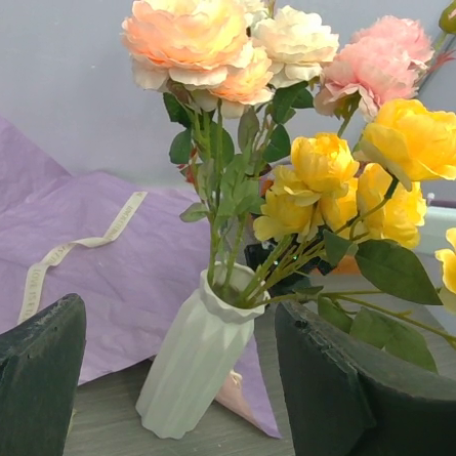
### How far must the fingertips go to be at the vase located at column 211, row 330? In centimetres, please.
28.0

